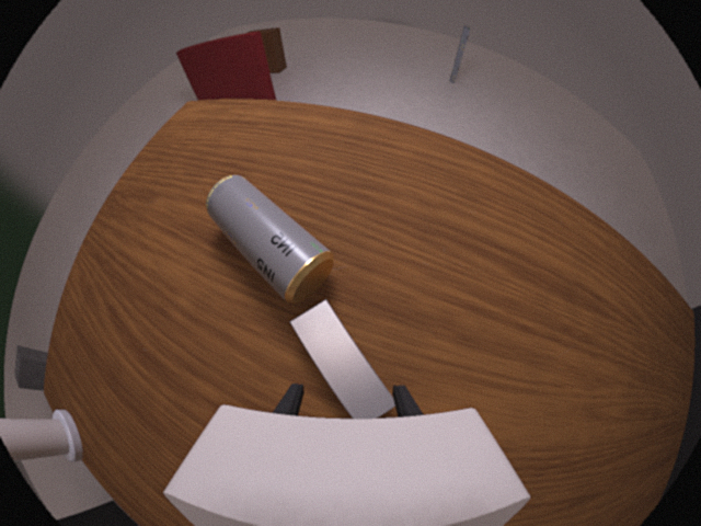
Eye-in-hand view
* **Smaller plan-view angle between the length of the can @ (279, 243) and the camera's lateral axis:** 42°
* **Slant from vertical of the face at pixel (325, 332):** 90°
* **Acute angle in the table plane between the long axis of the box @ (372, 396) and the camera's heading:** 32°
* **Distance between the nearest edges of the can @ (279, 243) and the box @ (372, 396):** 1.3 cm
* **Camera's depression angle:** 69°
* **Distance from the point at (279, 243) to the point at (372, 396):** 12.9 cm
